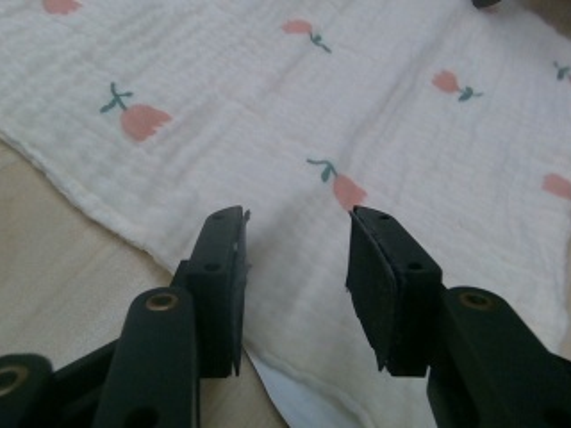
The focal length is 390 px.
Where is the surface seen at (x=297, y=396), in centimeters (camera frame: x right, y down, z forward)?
(0.3, 5.5, 11.7)

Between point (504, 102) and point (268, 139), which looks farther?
point (504, 102)

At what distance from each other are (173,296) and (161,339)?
0.011 m

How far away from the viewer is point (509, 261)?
165 millimetres

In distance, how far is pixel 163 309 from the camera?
0.065m

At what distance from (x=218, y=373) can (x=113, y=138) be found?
0.334 feet

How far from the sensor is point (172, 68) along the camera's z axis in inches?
6.40

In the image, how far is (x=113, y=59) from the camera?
6.14 inches

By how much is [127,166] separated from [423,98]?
0.147 metres

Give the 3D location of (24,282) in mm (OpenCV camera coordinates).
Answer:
(-77, 20, 109)

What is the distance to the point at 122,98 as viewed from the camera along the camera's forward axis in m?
0.148

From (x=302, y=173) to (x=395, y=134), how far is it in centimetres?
5.4

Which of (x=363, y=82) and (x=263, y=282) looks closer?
(x=263, y=282)

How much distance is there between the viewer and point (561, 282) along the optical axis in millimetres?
167

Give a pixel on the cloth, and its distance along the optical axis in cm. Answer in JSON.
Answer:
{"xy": [284, 115], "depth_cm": 16.8}

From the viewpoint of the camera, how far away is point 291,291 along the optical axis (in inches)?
5.19

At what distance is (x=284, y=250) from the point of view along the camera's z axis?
13.8 cm

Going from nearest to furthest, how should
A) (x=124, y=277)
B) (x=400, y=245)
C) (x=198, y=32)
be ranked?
(x=400, y=245)
(x=124, y=277)
(x=198, y=32)
